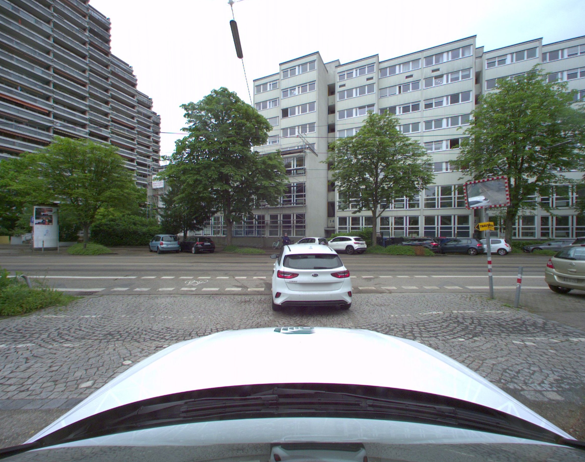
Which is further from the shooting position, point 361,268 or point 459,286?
point 361,268

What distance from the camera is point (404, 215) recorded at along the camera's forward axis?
32.9m

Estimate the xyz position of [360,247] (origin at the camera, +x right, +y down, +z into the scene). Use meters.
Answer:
(5.80, 1.36, 20.96)

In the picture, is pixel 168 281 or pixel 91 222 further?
pixel 91 222

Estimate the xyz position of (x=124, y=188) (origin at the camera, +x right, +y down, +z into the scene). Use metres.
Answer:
(-15.56, -3.88, 22.59)

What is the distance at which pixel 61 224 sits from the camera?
25.4 metres

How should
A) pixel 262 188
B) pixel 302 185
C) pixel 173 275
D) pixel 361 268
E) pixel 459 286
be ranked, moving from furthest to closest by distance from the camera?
pixel 302 185 > pixel 262 188 > pixel 361 268 > pixel 173 275 > pixel 459 286

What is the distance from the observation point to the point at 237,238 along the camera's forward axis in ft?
103

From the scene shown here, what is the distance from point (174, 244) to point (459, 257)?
74.0 ft

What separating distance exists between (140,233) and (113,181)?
19.4 feet

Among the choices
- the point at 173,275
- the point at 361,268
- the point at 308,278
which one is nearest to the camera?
the point at 308,278

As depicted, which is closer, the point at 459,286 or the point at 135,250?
the point at 459,286

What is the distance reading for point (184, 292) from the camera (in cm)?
734

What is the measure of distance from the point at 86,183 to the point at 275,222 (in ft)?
65.2

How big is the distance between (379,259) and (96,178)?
2531 cm

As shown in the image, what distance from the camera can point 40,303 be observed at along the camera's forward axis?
17.6 feet

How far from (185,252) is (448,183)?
31350 millimetres

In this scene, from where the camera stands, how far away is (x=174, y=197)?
73.3 ft

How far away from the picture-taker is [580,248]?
2.34 meters

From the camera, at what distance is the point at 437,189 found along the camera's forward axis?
31.4 metres

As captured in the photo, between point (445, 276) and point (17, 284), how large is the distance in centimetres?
1322

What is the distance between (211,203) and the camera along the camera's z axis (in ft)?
88.5

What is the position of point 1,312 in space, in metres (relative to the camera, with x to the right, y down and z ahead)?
(-5.89, 1.62, 4.91)
